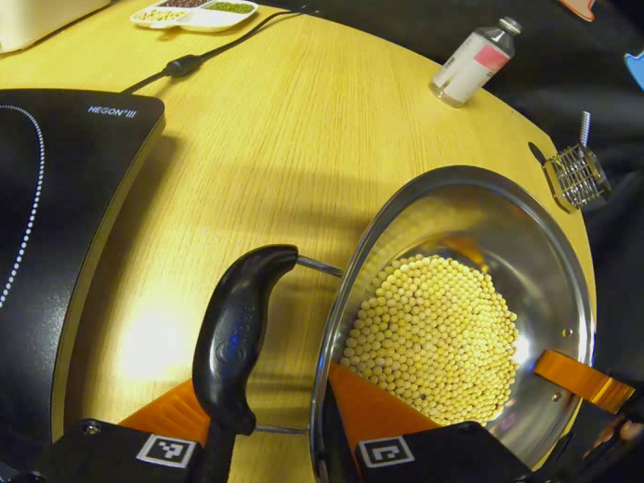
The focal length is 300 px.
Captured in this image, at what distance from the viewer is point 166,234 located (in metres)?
0.161

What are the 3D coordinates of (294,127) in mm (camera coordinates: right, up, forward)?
(-21, 109, 233)

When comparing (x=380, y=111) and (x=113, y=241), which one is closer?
(x=113, y=241)

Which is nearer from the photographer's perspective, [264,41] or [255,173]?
[255,173]

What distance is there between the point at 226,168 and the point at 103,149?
8.9 centimetres

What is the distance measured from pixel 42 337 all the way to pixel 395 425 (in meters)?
0.146

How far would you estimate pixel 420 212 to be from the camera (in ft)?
0.573

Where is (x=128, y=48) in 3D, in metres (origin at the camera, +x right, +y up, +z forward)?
(-0.210, 0.257, 0.217)

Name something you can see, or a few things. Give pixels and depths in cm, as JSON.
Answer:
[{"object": "pot", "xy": [475, 275], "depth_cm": 22.8}]

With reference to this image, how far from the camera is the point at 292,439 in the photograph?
139 millimetres

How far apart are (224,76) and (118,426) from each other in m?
0.307

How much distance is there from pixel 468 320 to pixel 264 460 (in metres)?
0.186

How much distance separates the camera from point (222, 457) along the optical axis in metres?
0.063

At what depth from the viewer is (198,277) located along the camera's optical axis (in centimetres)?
15.8

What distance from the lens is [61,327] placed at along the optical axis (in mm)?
84

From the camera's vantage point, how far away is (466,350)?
7.82 inches

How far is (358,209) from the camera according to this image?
21.9 cm

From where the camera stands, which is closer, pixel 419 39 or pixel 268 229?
pixel 268 229
